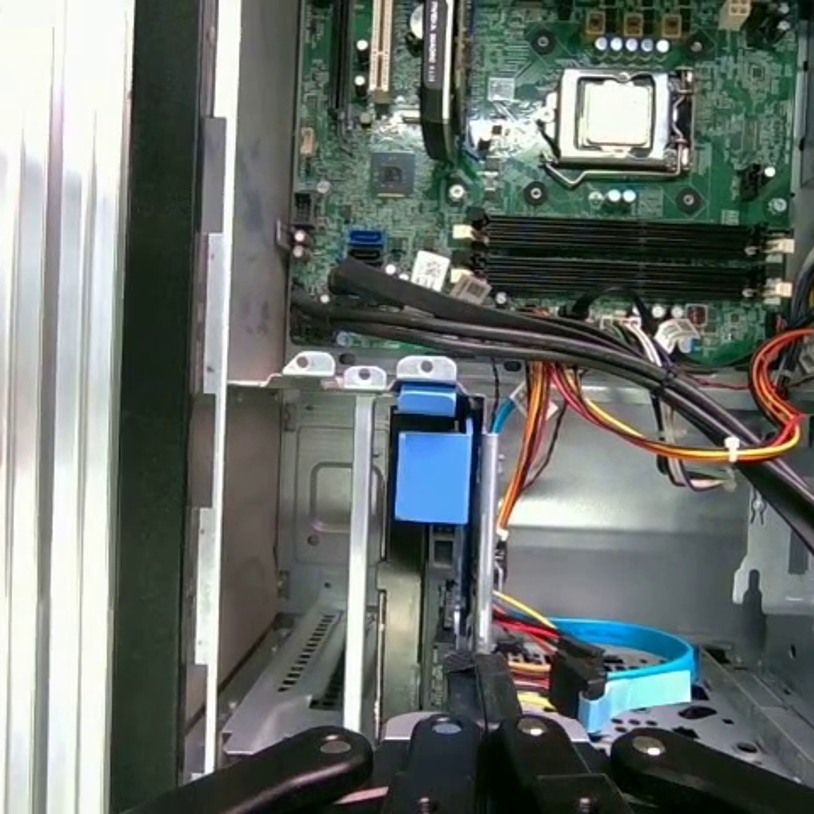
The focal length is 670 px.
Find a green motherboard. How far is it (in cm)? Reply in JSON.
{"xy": [370, 177], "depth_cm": 33.3}
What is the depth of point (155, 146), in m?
0.178
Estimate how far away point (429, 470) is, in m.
0.194
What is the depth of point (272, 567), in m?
0.336
